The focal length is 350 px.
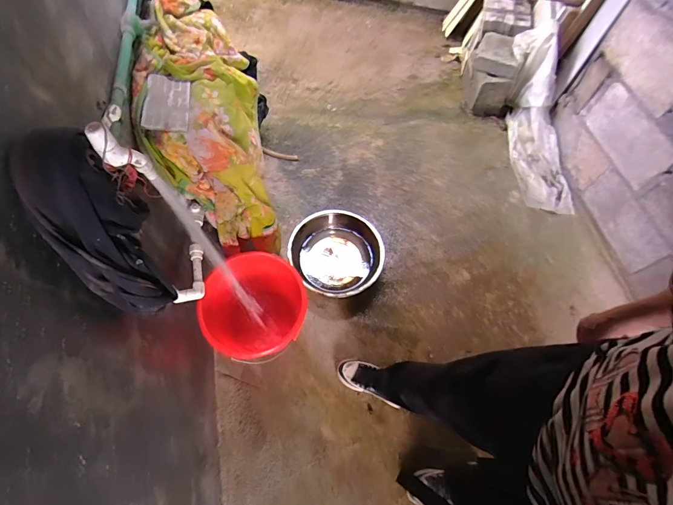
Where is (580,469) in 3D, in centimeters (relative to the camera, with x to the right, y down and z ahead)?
(18.4, 16.4, 26.4)

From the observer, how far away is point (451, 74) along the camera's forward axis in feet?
6.26

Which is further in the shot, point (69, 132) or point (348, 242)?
point (348, 242)

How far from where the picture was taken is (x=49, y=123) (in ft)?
1.65

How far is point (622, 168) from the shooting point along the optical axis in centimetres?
126.5

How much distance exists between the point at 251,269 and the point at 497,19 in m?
1.59

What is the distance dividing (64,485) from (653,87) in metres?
1.73

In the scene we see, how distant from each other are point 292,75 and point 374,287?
1358mm

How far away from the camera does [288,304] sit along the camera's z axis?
1201 millimetres

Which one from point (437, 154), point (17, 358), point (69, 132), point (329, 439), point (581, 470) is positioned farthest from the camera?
point (437, 154)

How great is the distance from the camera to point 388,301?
132.1 centimetres

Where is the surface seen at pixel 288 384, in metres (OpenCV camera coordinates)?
(-0.162, 0.452, 1.194)

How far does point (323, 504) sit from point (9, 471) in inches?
36.27

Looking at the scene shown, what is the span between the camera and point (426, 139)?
167.0 centimetres

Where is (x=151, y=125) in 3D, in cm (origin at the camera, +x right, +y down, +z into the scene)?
(-43.5, -30.0, 82.1)

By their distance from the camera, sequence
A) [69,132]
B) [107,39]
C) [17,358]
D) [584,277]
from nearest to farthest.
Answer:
[17,358] < [69,132] < [107,39] < [584,277]

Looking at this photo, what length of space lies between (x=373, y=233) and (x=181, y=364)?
0.82 meters

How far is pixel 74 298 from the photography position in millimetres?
512

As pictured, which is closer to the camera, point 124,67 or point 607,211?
point 124,67

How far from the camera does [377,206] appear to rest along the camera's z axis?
1.49 meters

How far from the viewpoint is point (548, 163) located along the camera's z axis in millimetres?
1568

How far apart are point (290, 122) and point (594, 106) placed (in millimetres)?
1269

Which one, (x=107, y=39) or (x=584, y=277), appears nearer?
(x=107, y=39)
